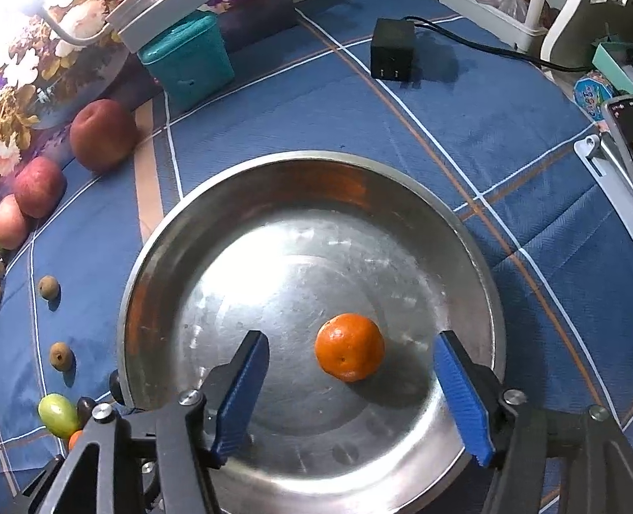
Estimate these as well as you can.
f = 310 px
**From the camera's point of view, is the surface at x=164, y=80 or the steel bowl near x=231, y=271 farther away?**
The surface at x=164, y=80 is further away.

**What is the depth value of the surface at x=424, y=391?**
Maybe 16.2 cm.

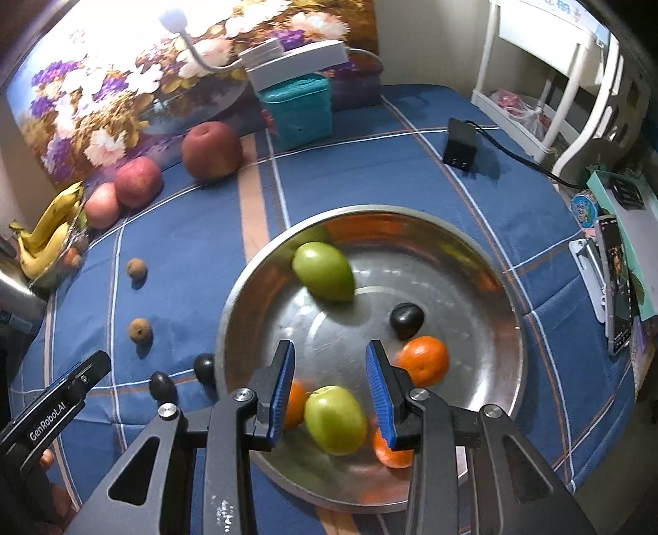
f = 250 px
**From the camera's point of view, is the steel bowl near x=494, y=288 or the green fruit near x=335, y=420 farther away?**
The steel bowl is further away.

**What is the depth value of the blue checked cloth near x=185, y=268?**
Maybe 23.4 cm.

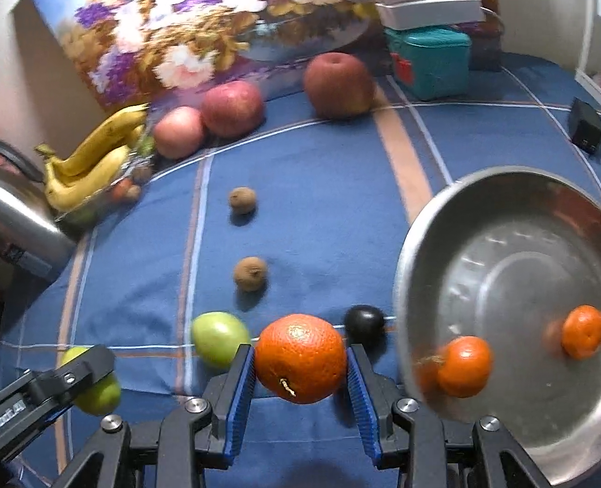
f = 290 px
**From the camera's point of view, is the surface at x=472, y=328 or the surface at x=175, y=365 farther away?**
The surface at x=175, y=365 is further away.

**What is the depth value of the teal box near x=432, y=60?**
Maybe 23.4 cm.

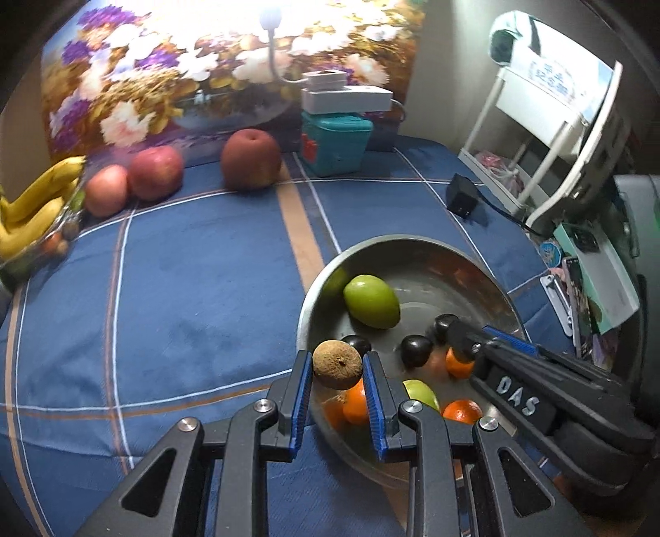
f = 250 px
**From the camera's point of view, is the surface at x=465, y=169 or the teal box near x=334, y=143 farther away?**
The surface at x=465, y=169 is further away.

**What is the depth value of the metal bowl near x=396, y=240?**
Maybe 24.2 cm.

